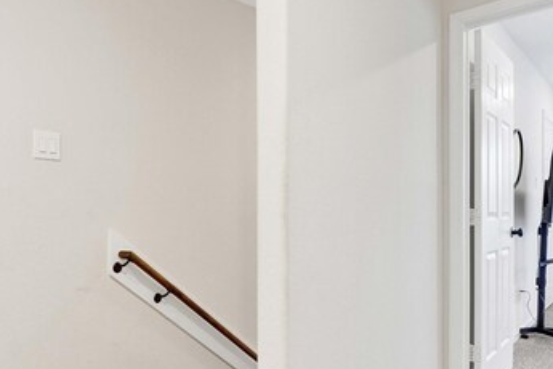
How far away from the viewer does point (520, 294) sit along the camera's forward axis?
4176 mm

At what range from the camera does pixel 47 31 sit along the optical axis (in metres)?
1.92

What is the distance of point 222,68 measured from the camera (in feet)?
9.67

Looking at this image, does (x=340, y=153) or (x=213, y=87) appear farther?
(x=213, y=87)

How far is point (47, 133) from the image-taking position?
1.88 metres

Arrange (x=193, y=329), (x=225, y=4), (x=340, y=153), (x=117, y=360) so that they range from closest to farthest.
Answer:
(x=340, y=153), (x=117, y=360), (x=193, y=329), (x=225, y=4)

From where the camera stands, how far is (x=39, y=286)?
180cm

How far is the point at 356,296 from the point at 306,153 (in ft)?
1.98

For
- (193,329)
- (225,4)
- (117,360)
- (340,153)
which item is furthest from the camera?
(225,4)

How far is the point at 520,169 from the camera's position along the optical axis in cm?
428

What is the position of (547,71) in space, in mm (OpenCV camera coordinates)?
(2687, -1120, 5217)

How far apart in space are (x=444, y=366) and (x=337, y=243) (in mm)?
1315

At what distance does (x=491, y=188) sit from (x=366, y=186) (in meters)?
1.38

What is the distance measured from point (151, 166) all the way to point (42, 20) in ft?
2.84

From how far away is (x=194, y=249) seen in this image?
8.58 feet

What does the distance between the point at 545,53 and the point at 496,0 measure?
8.49 ft

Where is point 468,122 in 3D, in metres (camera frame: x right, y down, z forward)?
(1.01, -0.32, 2.67)

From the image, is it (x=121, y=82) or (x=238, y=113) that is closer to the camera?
(x=121, y=82)

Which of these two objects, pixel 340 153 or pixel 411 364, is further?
pixel 411 364

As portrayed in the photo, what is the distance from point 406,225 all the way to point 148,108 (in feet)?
4.69

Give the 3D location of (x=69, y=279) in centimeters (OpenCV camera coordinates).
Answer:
(-96, 44, 192)

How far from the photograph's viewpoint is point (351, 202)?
5.70 feet

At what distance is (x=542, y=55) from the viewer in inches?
187
